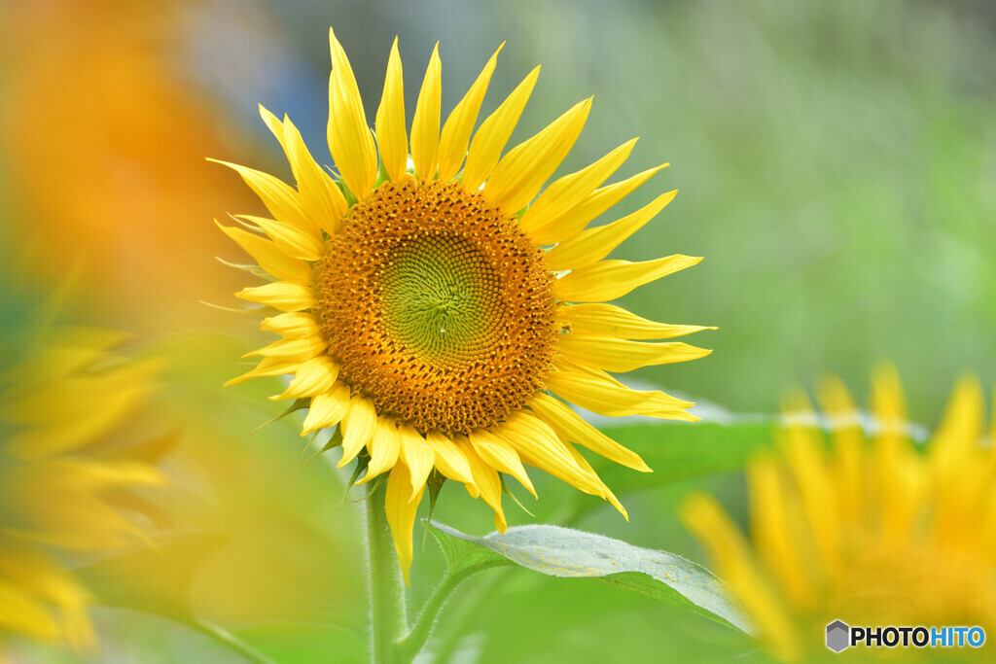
how long is the yellow petal @ (349, 125) actually, not in the image
A. 0.068 m
B. 0.129 m
C. 0.246 m
A. 0.068 m
Depth of the yellow petal @ (349, 125) from the viewer?
A. 1.387 m
B. 0.341 m
C. 0.869 m
D. 0.545 m
D. 0.545 m
Edge to edge, how wide is the flower disc @ (438, 306)?
A. 0.459 m
B. 0.963 m
C. 0.104 m
D. 0.219 m
C. 0.104 m
What's the range from the camera to the green leaf @ (594, 566)?
A. 1.008 m
B. 0.510 m
C. 1.990 m
D. 3.931 m
B. 0.510 m
